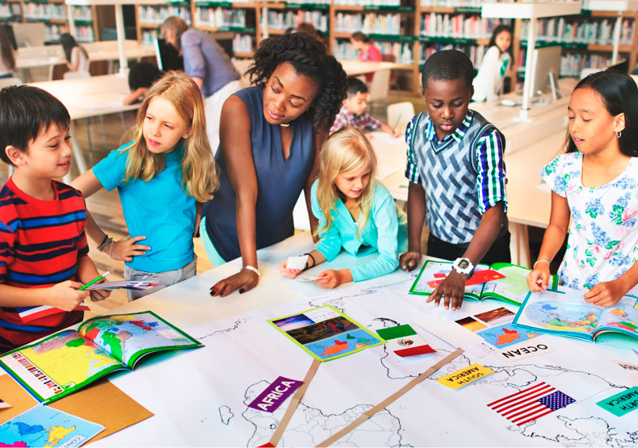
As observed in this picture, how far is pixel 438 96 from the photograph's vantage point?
5.46 feet

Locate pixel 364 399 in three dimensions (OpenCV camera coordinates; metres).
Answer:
(0.09, 0.36, 1.21)

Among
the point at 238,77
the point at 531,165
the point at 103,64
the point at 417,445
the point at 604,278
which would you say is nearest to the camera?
the point at 417,445

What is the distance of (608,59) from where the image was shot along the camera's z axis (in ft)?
24.6

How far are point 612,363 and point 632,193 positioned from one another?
522 millimetres

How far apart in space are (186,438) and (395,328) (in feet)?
1.97

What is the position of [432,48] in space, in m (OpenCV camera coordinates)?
(1.68, -2.60, 8.83)

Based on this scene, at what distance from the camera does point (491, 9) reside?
3.36 m

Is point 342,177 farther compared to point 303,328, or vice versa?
point 342,177

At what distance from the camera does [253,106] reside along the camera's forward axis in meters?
1.85

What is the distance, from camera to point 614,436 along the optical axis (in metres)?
1.11

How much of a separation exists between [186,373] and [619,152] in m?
1.27

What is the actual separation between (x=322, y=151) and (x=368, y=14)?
7.85 m

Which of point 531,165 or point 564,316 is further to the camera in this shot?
point 531,165

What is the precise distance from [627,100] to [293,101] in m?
0.91

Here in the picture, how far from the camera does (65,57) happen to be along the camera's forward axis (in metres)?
7.07

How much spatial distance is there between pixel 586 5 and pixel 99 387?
23.9ft

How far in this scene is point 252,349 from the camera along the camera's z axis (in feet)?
4.55

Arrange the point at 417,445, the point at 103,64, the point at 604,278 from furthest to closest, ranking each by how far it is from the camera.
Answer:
the point at 103,64 → the point at 604,278 → the point at 417,445

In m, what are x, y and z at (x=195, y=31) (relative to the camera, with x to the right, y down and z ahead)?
(-0.96, -1.50, 4.68)

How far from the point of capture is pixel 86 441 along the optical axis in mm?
1080

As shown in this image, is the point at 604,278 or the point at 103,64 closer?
the point at 604,278

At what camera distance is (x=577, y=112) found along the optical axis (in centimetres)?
160
